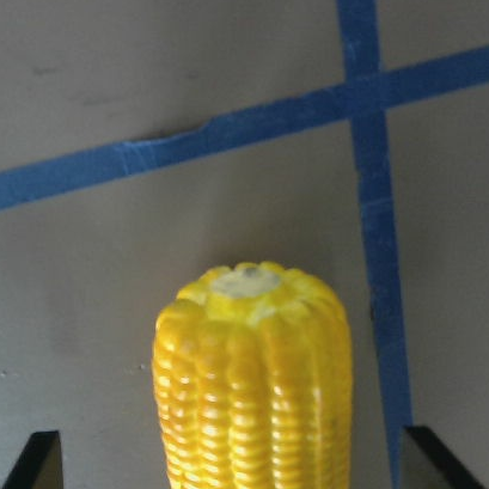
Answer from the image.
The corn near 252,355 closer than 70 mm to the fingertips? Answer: yep
